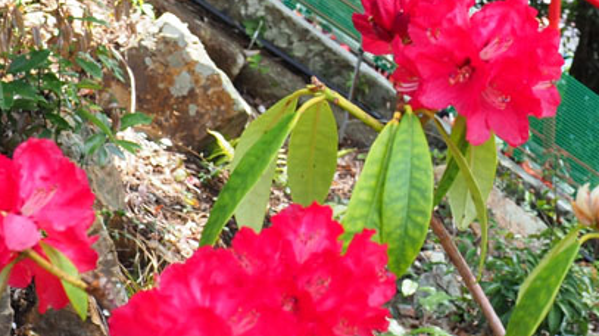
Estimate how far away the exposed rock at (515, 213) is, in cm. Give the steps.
Opposite edges: (490, 193), (544, 230)
True size ≈ 24.8 cm
Size in pixels = √((544 − 490)² + (230 − 193)²) = 65 px
Focal length ≈ 1110 px
Depth = focal length × true size ÷ size in pixels = 1110 × 24.8 ÷ 65 = 423.5 cm
